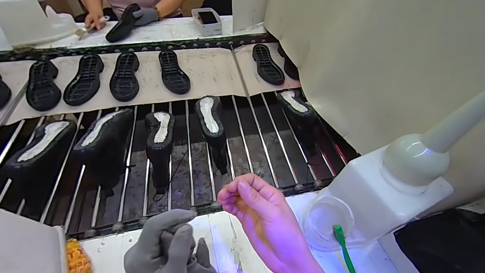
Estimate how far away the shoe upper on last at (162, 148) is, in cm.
59.9
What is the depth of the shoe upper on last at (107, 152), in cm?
57.9
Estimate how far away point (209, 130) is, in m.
0.628
